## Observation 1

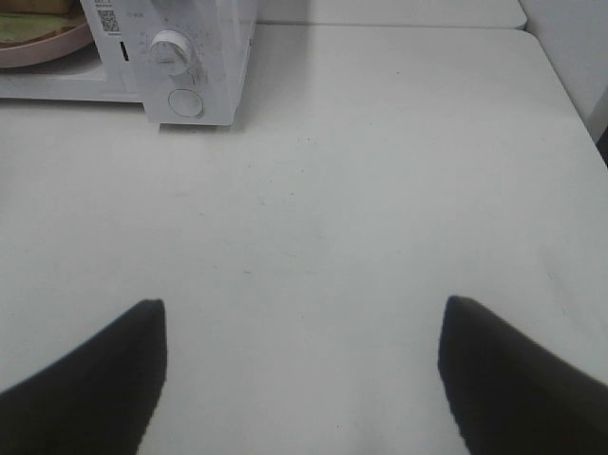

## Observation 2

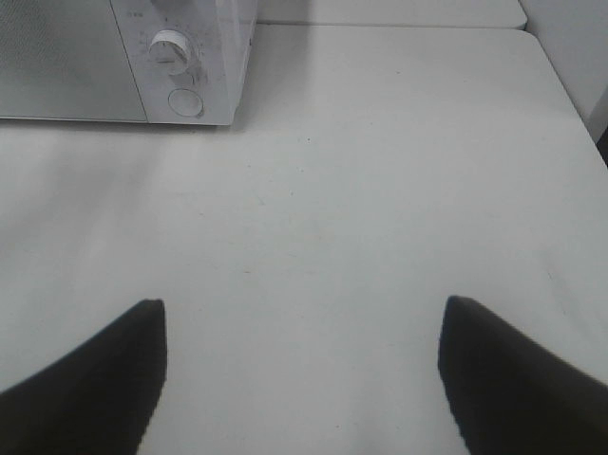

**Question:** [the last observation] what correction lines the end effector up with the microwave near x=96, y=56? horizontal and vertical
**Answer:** To line the gripper up with the microwave near x=96, y=56, it should move 19.1 cm to the left and 4.6 cm up.

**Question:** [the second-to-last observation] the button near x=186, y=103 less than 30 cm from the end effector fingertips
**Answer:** no

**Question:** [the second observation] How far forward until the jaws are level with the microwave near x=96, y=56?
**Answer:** The fingertips would draw even with the microwave near x=96, y=56 after a forward move of 38.5 cm.

